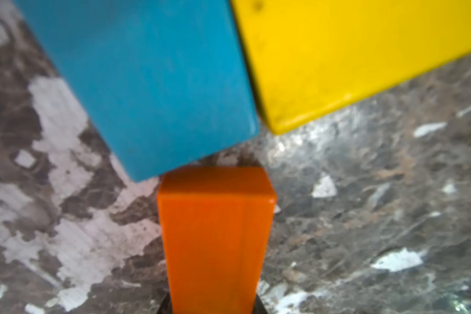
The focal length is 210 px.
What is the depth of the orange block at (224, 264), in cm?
6.4
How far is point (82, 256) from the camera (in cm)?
7.9
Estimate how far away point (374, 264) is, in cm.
8.8
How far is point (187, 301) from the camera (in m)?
0.07
